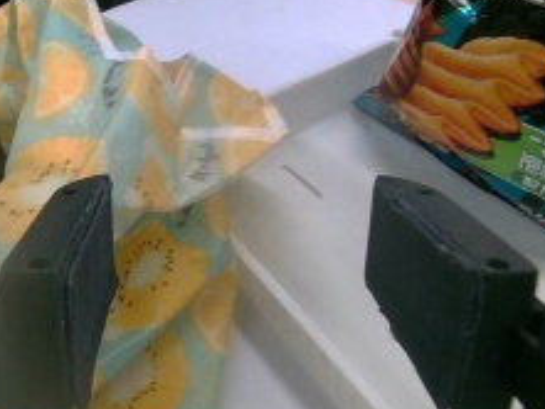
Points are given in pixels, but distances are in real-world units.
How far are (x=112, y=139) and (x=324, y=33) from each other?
0.999ft

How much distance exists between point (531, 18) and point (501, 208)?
0.334 ft

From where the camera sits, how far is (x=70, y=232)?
0.076m

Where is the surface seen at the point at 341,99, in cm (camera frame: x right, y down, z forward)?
(4.3, -6.7, 34.8)

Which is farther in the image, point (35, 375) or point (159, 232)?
point (159, 232)

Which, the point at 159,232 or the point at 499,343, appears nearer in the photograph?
the point at 499,343

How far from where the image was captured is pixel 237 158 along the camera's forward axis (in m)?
0.213

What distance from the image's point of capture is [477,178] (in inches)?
11.62

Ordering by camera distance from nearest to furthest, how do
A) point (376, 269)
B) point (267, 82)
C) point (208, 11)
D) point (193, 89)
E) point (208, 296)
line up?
point (376, 269) → point (208, 296) → point (193, 89) → point (267, 82) → point (208, 11)

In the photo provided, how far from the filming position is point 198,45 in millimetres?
431

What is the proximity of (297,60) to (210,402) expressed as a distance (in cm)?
27.3

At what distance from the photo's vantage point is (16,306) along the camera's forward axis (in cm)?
6.6

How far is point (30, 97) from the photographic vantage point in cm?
17.9

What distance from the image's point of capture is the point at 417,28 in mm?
260

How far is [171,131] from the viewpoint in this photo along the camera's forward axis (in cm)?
19.6

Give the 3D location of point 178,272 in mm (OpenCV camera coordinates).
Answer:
(-36, 25, 200)

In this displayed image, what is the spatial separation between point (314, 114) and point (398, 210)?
0.841 ft
